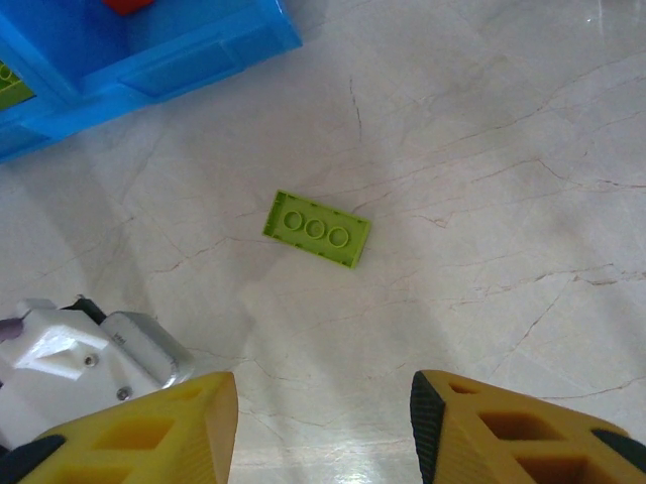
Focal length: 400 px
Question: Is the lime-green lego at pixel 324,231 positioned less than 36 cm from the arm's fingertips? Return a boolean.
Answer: True

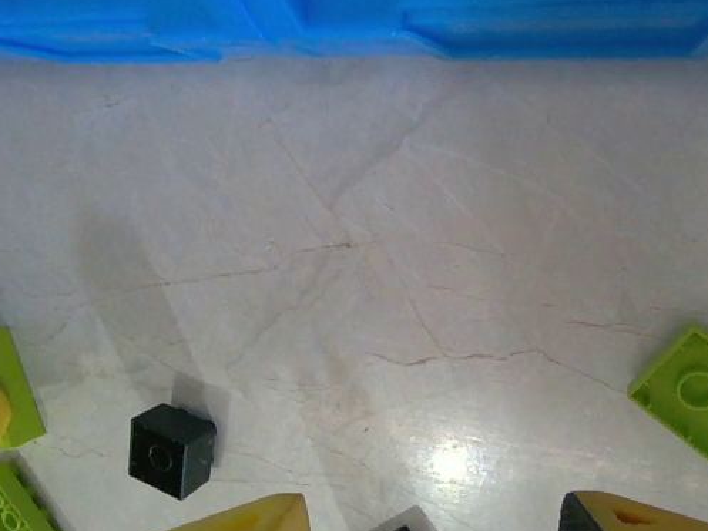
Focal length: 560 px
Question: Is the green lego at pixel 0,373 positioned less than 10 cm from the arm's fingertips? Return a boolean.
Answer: False

